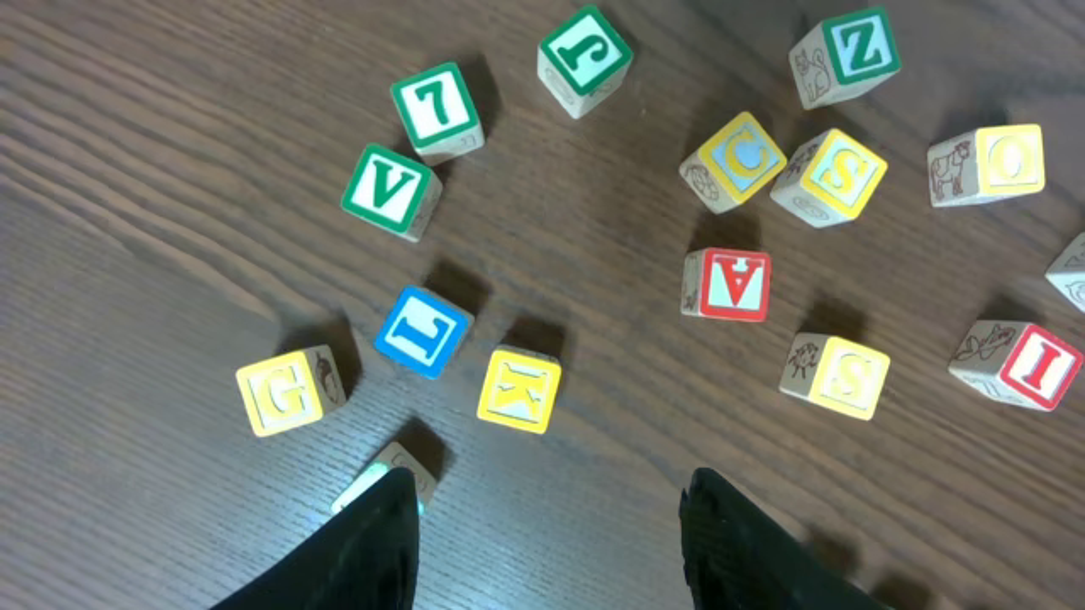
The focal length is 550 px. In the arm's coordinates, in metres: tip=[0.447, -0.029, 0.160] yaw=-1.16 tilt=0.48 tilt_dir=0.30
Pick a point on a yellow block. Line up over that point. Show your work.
Yellow block: pixel (521, 373)
Spot straight below the gripper: (524, 392)
Gap right in the picture ≈ -0.002 m
Gap up in the picture ≈ 0.008 m
Picture right, in the arm's axes = (cos(yaw), sin(yaw)) = (cos(-1.16), sin(-1.16)) = (0.399, -0.917)
Picture up, in the arm's axes = (-sin(yaw), cos(yaw)) = (0.917, 0.399)
Move = gap right × picture right + gap up × picture up = -0.002 × (0.399, -0.917) + 0.008 × (0.917, 0.399) = (0.007, 0.005) m
Target = tip + move = (0.447, -0.029) + (0.007, 0.005) = (0.454, -0.024) m
Length of the move = √(0.007² + 0.005²) = 0.009 m
Lined up to begin with (within 0.02 m)? 0.009 < 0.02, so yes
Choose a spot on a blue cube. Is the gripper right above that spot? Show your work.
Blue cube: pixel (419, 338)
Spot straight below the gripper: (524, 392)
Gap right in the picture ≈ -0.044 m
Gap up in the picture ≈ 0.022 m
Picture right, in the arm's axes = (cos(yaw), sin(yaw)) = (cos(-1.16), sin(-1.16)) = (0.399, -0.917)
Picture up, in the arm's axes = (-sin(yaw), cos(yaw)) = (0.917, 0.399)
Move = gap right × picture right + gap up × picture up = -0.044 × (0.399, -0.917) + 0.022 × (0.917, 0.399) = (0.003, 0.049) m
Target = tip + move = (0.447, -0.029) + (0.003, 0.049) = (0.450, 0.020) m
Length of the move = √(0.003² + 0.049²) = 0.049 m
Lined up (within 0.02 m)? 0.049 ≥ 0.02, so no
